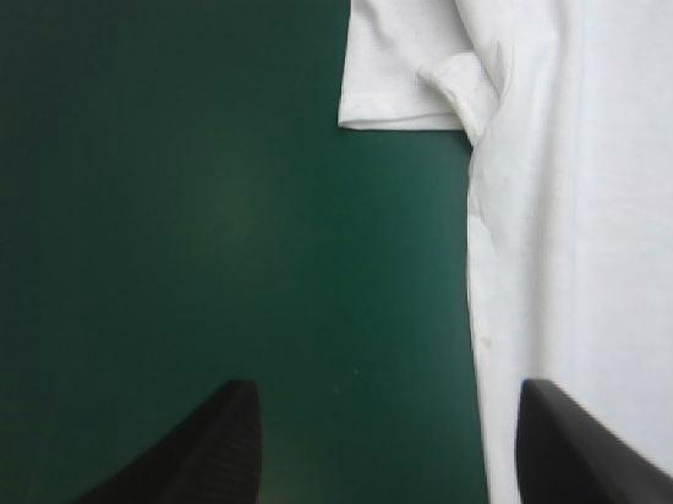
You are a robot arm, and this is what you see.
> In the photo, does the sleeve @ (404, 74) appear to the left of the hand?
no
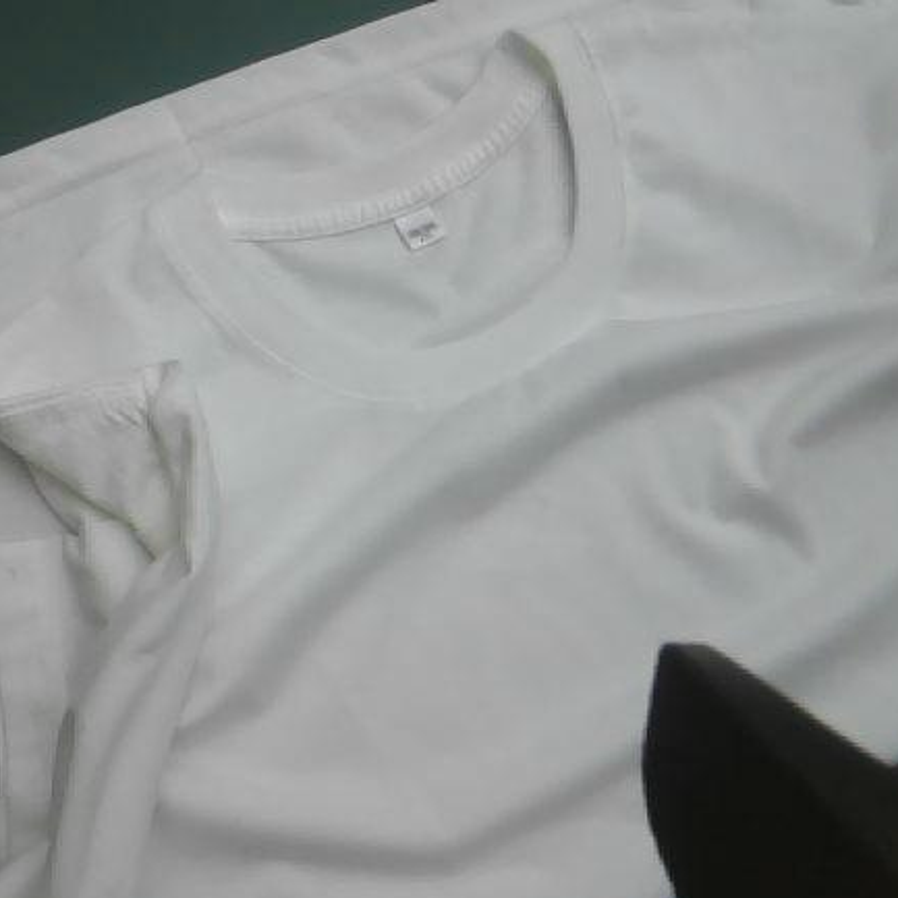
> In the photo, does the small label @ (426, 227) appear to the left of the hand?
no
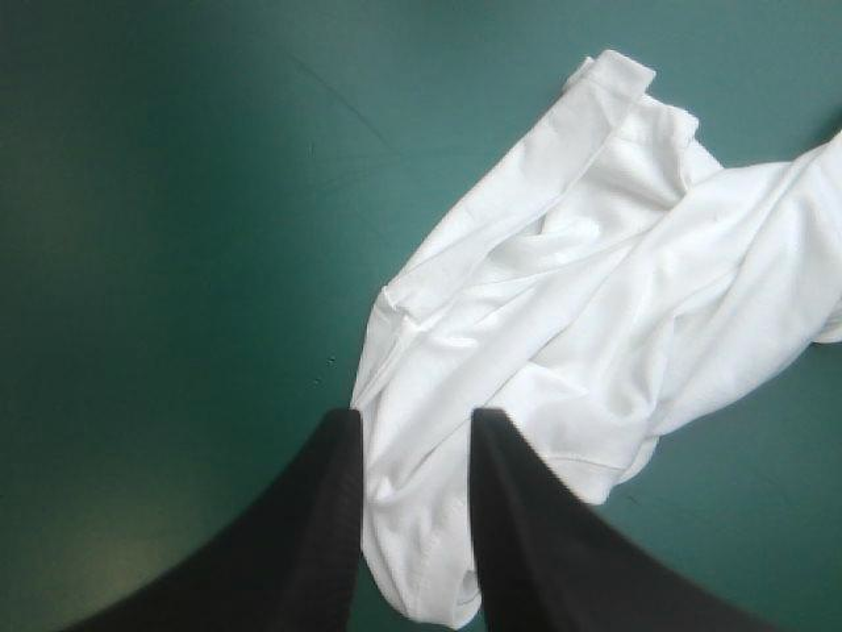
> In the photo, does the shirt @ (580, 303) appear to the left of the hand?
no
